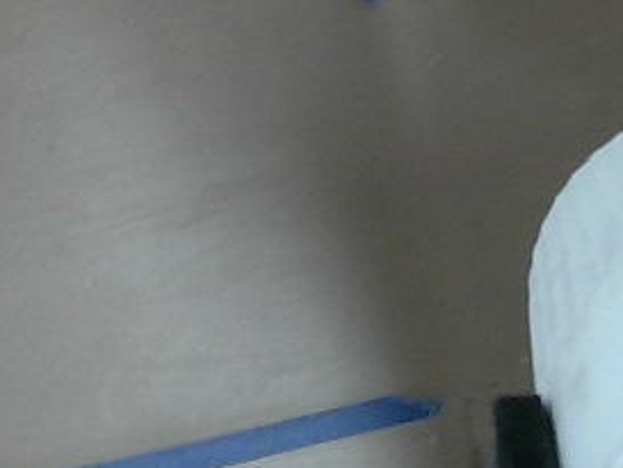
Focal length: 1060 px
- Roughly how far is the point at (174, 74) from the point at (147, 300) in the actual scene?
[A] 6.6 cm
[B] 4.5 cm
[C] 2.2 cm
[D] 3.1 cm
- A
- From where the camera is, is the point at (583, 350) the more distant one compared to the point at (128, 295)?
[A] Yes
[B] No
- B
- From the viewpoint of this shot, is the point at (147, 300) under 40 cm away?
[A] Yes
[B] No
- A
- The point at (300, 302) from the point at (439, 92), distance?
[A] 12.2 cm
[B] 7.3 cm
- B
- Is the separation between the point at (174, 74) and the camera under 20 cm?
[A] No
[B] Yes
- A
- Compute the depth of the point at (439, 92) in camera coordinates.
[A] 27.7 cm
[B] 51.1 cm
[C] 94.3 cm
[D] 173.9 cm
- A
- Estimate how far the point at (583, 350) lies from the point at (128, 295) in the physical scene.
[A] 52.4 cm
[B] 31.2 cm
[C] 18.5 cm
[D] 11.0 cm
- C
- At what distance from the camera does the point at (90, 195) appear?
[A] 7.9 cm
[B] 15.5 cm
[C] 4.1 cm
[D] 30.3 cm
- D
